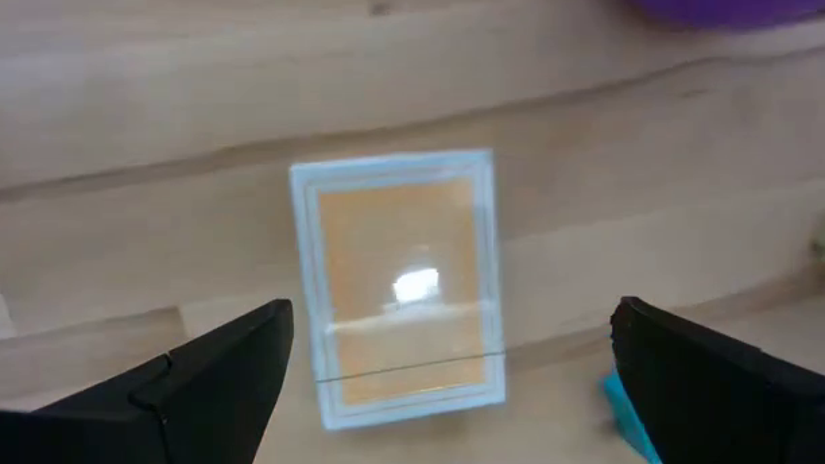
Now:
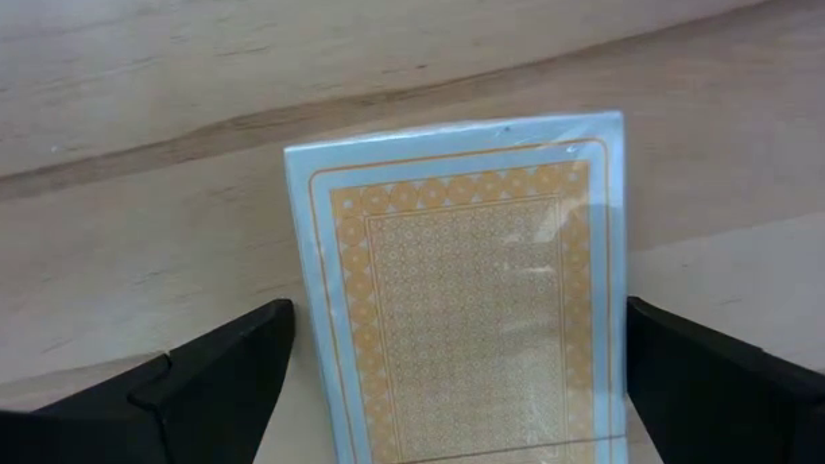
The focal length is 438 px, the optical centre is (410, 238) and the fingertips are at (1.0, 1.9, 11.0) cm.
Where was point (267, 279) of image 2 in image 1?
[272, 250]
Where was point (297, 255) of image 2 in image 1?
[295, 236]
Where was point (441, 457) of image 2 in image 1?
[385, 370]
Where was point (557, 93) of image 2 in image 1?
[457, 137]
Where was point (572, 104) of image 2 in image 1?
[464, 144]
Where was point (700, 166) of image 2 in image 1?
[544, 188]
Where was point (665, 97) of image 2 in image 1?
[522, 144]
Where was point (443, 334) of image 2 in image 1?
[388, 285]
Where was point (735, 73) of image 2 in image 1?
[563, 132]
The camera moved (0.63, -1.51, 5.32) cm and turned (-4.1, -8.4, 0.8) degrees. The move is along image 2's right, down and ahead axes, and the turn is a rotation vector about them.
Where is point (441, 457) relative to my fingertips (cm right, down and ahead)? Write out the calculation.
Match in image 1: (385, 370)
Lens distortion: small
Without the rotation = (385, 370) rotated by (4.1, 8.4, -0.8) degrees = (451, 337)
Shift in y = 337 − 457 = -120 px
Pixels from centre = 337 − 238 = 99 px
Depth = (focal length × move down − pixels from centre × move ahead) / shift = (438 × (-1.51) − 99 × 5.32) / (-120) = (-661.38 − 526.68) / (-120) = -1188.06 / (-120) = 9.9 cm
Right of the camera = (x − centre x) × depth / focal length = (441 − 410) × 9.9 / 438 = 0.7 cm
Down from the camera = (y − centre y) × depth / focal length = (457 − 238) × 9.9 / 438 = 5.0 cm
From the fingertips = (right, down, depth) − fingertips = (0.7, 5.0, 9.9) − (1.0, 1.9, 11.0) = (-0.3, 3.1, -1.1) cm
Between the fingers? no
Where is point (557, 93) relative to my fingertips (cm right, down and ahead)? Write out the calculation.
Match in image 1: (457, 137)
Lens distortion: small
Without the rotation = (457, 137) rotated by (4.1, 8.4, -0.8) degrees = (523, 99)
Shift in x = 523 − 557 = -34 px
Pixels from centre = 523 − 410 = 113 px
Depth = (focal length × move right − pixels from centre × move ahead) / shift = (438 × 0.63 − 113 × 5.32) / (-34) = (275.94 − 601.16) / (-34) = -325.22 / (-34) = 9.6 cm
Right of the camera = (x − centre x) × depth / focal length = (557 − 410) × 9.6 / 438 = 3.2 cm
Down from the camera = (y − centre y) × depth / focal length = (93 − 238) × 9.6 / 438 = -3.2 cm
From the fingertips = (right, down, depth) − fingertips = (3.2, -3.2, 9.6) − (1.0, 1.9, 11.0) = (2.2, -5.1, -1.4) cm
Between the fingers? no
